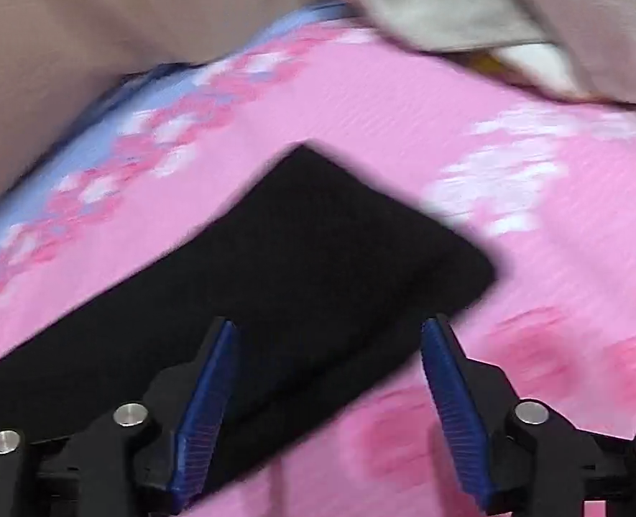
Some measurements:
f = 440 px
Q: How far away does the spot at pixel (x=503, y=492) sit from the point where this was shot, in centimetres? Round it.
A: 6 centimetres
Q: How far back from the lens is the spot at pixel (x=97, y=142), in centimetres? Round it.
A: 43 centimetres
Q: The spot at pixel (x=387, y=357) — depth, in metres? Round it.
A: 0.17 metres
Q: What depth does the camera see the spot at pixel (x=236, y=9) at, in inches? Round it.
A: 16 inches
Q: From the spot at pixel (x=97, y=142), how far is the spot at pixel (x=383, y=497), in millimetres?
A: 439 millimetres
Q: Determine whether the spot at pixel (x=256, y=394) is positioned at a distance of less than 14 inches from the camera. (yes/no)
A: yes
